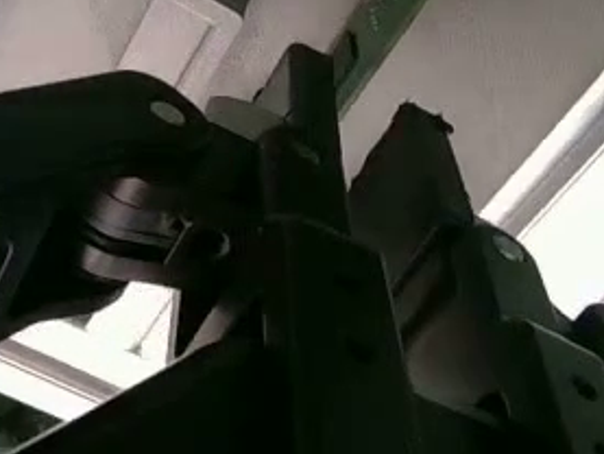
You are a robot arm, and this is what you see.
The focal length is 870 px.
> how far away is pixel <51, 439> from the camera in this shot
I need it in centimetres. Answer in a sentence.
The camera is 7.2 cm from pixel <51, 439>.
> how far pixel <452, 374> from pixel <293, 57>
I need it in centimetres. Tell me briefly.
Around 6.3 cm.
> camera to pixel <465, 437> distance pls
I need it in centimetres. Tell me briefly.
About 9.1 cm.
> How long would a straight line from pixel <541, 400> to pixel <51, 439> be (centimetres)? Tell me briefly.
Estimated: 4.9 cm.
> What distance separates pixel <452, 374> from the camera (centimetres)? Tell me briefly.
10.8 cm.
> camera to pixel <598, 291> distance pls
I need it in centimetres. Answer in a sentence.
That's 22.7 cm.
